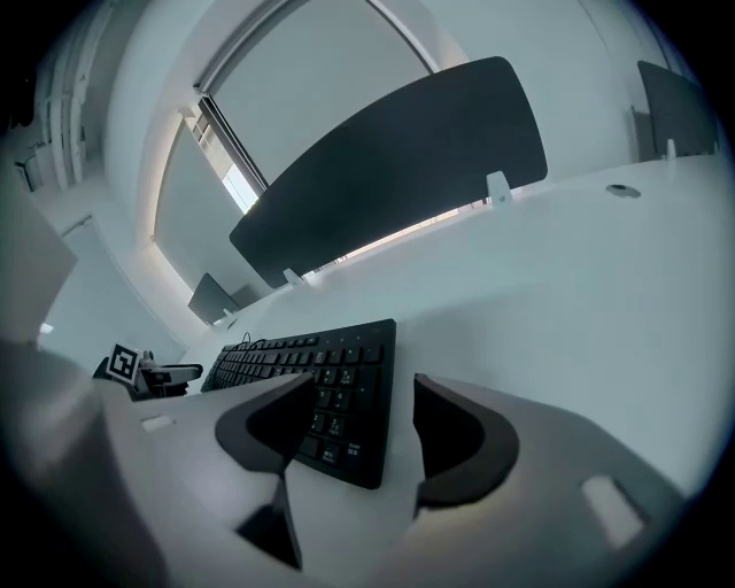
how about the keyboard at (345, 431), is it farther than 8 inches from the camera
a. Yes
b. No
b

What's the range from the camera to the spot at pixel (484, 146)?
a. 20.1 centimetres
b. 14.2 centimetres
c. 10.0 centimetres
a

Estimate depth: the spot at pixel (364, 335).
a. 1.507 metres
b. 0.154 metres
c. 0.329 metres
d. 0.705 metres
b

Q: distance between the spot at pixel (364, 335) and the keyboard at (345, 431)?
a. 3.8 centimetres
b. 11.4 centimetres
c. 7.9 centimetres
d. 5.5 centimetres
c

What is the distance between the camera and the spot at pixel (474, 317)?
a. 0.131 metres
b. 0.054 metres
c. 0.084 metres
a

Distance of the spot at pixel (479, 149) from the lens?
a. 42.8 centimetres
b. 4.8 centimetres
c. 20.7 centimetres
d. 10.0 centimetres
c

